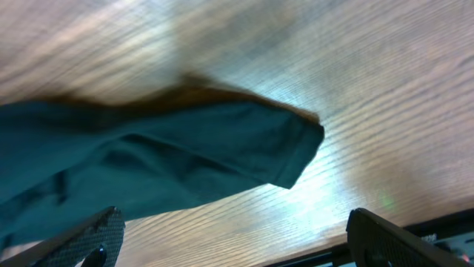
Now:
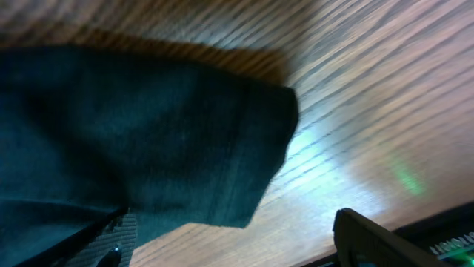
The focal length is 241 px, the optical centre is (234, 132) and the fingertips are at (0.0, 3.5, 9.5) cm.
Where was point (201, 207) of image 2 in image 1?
[274, 172]
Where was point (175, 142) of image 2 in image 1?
[273, 138]
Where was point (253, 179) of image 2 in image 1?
[300, 161]
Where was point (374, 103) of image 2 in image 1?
[358, 140]
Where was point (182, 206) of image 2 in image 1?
[266, 170]
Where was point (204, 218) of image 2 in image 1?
[273, 179]
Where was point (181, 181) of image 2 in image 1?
[270, 155]
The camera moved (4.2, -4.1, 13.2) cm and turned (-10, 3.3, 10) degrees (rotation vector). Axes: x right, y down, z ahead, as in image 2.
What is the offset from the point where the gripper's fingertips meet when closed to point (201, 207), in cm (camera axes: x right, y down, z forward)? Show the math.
Match in image 1: (274, 172)
Lens distortion: small
Corrected for the turn = (274, 172) rotated by (10, -3.3, -10) degrees = (262, 123)
Parallax in y = 123 - 207 = -84 px
Pixels from centre = 123 - 132 = -9 px
Depth = (focal length * move down - pixels from centre * move ahead) / parallax = (241 * (-4.1) - (-9) * 13.2) / (-84) = (-988.1 - (-118.8)) / (-84) = -869.3 / (-84) = 10.3 cm
Right of the camera = (x - centre x) * depth / focal length = (201 - 234) * 10.3 / 241 = -1.4 cm
Down from the camera = (y - centre y) * depth / focal length = (207 - 132) * 10.3 / 241 = 3.2 cm
Offset = (right, down, depth) - fingertips = (-1.4, 3.2, 10.3) - (0.0, 3.5, 9.5) = (-1.4, -0.3, 0.8) cm
Between the fingers? maybe
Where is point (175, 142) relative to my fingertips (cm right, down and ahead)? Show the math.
Match in image 1: (273, 138)
Lens distortion: small
Corrected for the turn = (273, 138) rotated by (10, -3.3, -10) degrees = (256, 90)
Parallax in x = 256 - 175 = 81 px
Pixels from centre = 256 - 234 = 22 px
Depth = (focal length * move right - pixels from centre * move ahead) / parallax = (241 * 4.2 - 22 * 13.2) / 81 = (1012.2 - 290.4) / 81 = 721.8 / 81 = 8.9 cm
Right of the camera = (x - centre x) * depth / focal length = (175 - 234) * 8.9 / 241 = -2.2 cm
Down from the camera = (y - centre y) * depth / focal length = (142 - 132) * 8.9 / 241 = 0.4 cm
Offset = (right, down, depth) - fingertips = (-2.2, 0.4, 8.9) - (0.0, 3.5, 9.5) = (-2.2, -3.1, -0.6) cm
Between the fingers? no
